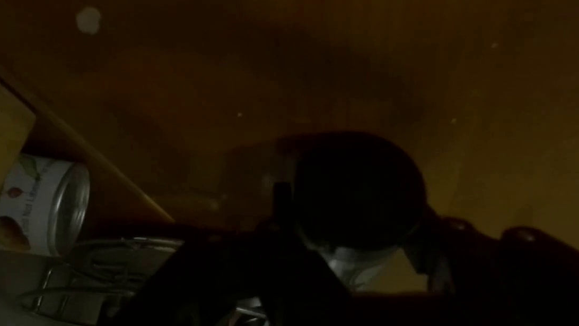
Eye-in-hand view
camera-nearest of the spot at pixel [243, 211] and the white can at [42, 206]:
the white can at [42, 206]
camera-nearest of the round black cap at [360, 190] and the spot at pixel [226, 173]:
the round black cap at [360, 190]
camera-nearest of the spot at pixel [300, 130] and the spot at pixel [463, 182]:
the spot at pixel [300, 130]
camera-nearest of the spot at pixel [348, 75] and the spot at pixel [452, 178]:
the spot at pixel [348, 75]
the spot at pixel [450, 33] depth estimate:
4.1 in
distance the white can at [42, 206] to the round black cap at [360, 190]:
4.7 in
straight-line distance the spot at pixel [243, 211] to the spot at pixel [348, 75]:
4.5 in
